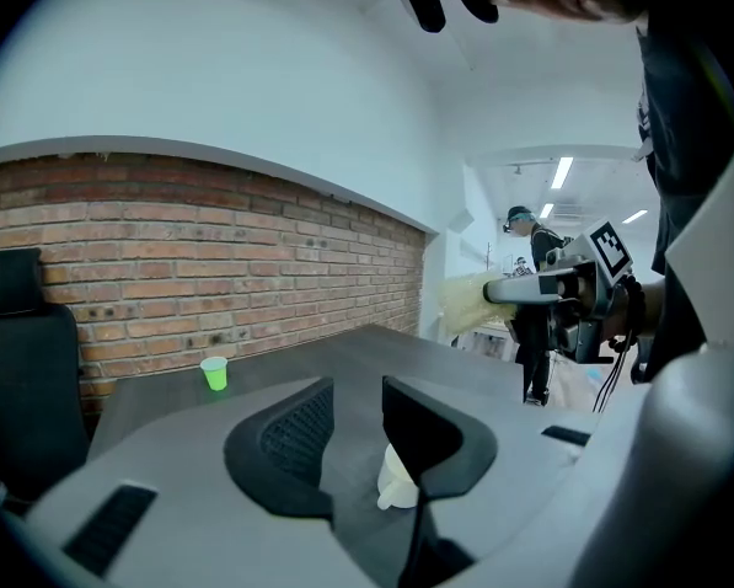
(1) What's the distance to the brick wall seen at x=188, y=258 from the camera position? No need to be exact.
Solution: 45 centimeters.
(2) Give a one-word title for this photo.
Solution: Gripper
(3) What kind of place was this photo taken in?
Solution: It was taken indoors, in a room with white walls and a section of exposed brick.
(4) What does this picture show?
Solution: A gripper's black-tipped jaws are over a dark table with a green cup and a white cup on it, while a second gripper on the right holds something yellowish.
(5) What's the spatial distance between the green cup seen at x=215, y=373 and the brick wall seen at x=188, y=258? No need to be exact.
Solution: 37 centimeters.
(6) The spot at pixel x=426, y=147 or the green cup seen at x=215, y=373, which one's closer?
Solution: The green cup seen at x=215, y=373.
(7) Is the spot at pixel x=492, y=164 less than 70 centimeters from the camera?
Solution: No.
